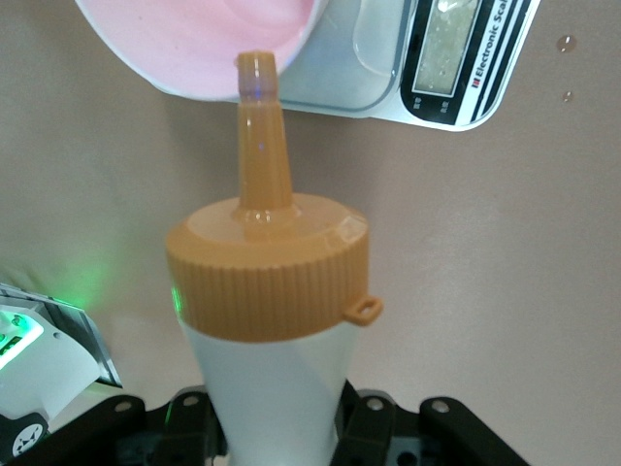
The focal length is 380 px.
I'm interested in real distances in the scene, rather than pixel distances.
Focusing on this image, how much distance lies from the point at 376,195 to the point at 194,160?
140 mm

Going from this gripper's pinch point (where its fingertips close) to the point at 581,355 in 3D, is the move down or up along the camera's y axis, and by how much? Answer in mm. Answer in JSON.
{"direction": "down", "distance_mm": 39}

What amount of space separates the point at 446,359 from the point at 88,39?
0.382m

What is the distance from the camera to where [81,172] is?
12.73 inches

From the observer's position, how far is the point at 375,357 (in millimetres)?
373

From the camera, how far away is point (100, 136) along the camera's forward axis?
11.60 inches

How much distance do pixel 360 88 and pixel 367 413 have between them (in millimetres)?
148

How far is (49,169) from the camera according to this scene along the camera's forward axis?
33.1 cm

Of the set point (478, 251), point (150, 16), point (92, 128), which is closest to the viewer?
point (150, 16)

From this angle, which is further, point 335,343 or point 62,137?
point 62,137

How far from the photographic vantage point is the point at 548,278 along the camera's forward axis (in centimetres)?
26.8

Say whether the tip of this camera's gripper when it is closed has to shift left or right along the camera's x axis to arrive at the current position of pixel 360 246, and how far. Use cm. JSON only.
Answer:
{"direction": "right", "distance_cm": 4.5}

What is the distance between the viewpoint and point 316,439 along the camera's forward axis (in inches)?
4.59

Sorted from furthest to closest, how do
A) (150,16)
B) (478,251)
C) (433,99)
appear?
(478,251), (433,99), (150,16)

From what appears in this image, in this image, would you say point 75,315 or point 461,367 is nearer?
point 461,367

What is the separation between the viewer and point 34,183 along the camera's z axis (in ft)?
1.142

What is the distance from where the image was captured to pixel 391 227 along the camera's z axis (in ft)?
0.907

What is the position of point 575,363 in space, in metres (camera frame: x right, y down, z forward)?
(0.219, 0.108, 0.310)

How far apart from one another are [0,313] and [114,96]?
39.4 centimetres

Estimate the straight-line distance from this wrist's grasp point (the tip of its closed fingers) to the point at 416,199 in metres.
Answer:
0.150

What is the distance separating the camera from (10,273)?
460 millimetres

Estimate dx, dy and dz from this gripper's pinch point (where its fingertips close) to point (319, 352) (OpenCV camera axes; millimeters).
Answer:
(13, -29, -66)

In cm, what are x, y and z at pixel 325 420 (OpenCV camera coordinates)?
(0.4, 5.8, 11.6)

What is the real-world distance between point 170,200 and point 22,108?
0.439 ft

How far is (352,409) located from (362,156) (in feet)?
0.557

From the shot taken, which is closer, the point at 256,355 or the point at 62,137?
the point at 256,355

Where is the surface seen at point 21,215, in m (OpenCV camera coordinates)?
(-0.299, -0.020, 0.382)
